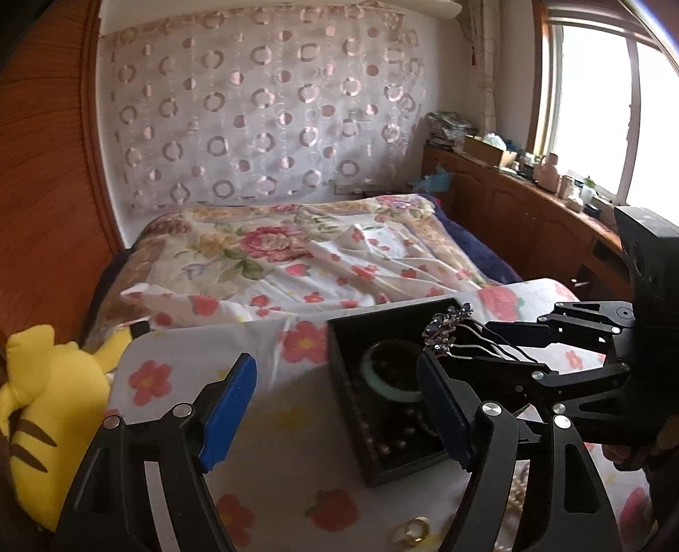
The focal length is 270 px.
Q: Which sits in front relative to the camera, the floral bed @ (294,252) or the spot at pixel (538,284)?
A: spot at pixel (538,284)
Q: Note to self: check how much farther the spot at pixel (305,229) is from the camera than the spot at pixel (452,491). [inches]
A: 35.8
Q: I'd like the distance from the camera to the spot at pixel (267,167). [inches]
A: 68.2
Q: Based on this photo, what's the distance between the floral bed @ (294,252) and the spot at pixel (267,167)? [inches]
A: 44.4
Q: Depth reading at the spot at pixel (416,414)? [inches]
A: 7.5
